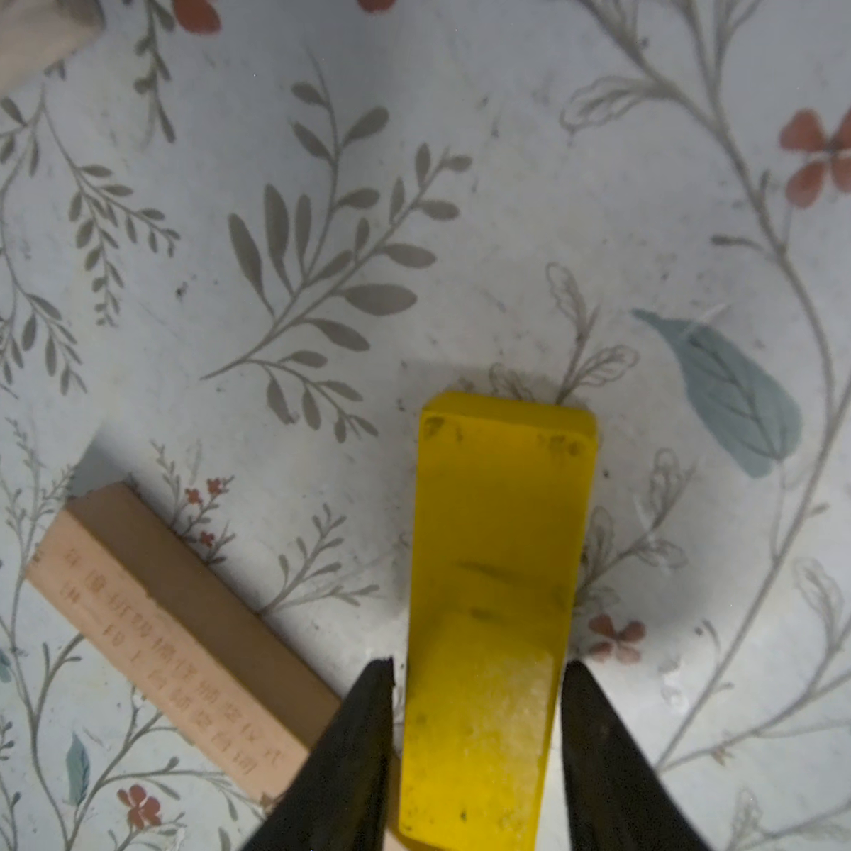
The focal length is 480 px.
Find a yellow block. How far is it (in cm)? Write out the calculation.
Location: (498, 532)
Edges: (410, 615), (568, 637)
Span in pixels = sqrt((568 - 410)^2 + (637 - 615)^2) = 160 px
True span: about 2.9 cm
Distance from the camera = focal length * true span / span in pixels = 480 * 2.9 / 160 = 8.7 cm
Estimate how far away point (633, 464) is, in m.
0.089
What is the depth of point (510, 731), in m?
0.091
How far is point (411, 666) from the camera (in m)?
0.091
